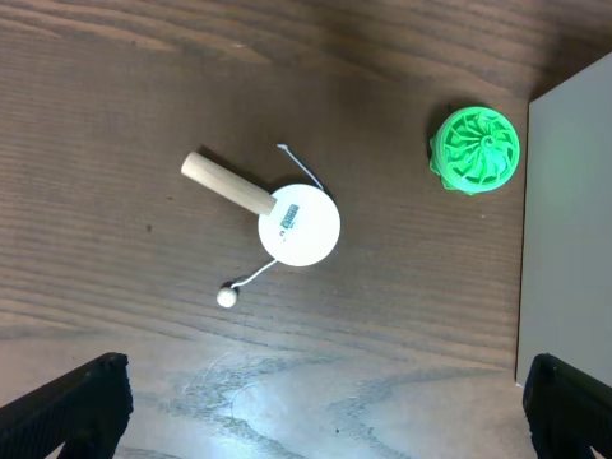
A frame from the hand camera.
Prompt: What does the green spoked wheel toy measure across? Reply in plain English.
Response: Looks like 5.2 cm.

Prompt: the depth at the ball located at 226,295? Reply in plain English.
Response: It's 25.3 cm away.

